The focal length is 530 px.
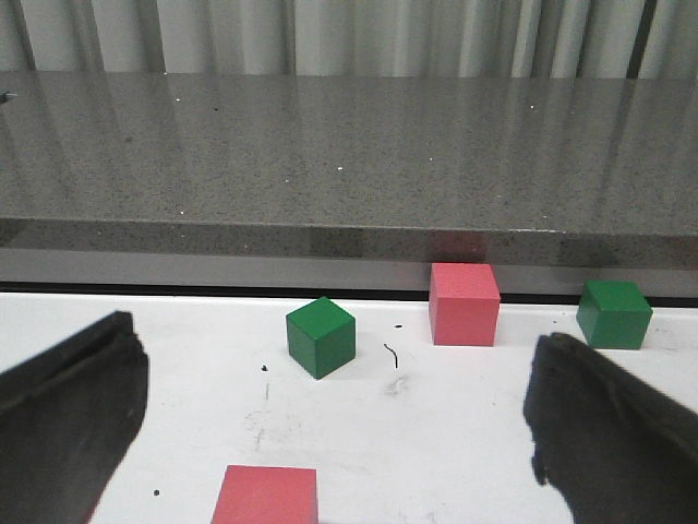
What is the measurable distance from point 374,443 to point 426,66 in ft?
2.848

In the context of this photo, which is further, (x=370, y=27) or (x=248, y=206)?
(x=370, y=27)

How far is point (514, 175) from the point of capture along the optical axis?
2.179 ft

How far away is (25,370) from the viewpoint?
7.5 centimetres

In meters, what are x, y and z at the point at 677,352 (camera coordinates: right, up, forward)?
(0.319, -0.111, 0.525)

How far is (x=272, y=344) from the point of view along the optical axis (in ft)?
1.764

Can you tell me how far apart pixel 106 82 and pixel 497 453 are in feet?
3.242

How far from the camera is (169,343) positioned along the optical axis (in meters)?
0.542

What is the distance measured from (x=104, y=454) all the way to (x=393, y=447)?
0.377 metres

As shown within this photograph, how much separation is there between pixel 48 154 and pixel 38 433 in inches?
30.07

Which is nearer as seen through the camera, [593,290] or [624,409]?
[624,409]

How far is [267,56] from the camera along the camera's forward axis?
1118 millimetres

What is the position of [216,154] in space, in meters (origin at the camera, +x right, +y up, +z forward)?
(-0.181, 0.113, 0.729)

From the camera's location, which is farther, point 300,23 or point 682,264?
point 300,23

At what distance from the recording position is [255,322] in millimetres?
568

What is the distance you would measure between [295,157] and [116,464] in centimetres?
64.0

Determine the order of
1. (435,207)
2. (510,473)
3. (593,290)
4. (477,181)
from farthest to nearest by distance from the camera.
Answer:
1. (477,181)
2. (435,207)
3. (593,290)
4. (510,473)

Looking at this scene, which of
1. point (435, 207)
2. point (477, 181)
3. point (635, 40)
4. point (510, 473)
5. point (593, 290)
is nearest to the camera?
point (510, 473)

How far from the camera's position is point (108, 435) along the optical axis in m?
0.090

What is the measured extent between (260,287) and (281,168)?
16.4 cm

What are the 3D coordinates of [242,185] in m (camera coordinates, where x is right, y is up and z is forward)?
(-0.129, 0.063, 0.643)

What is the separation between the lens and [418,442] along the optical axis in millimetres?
438

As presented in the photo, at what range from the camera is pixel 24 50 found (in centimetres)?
116.1
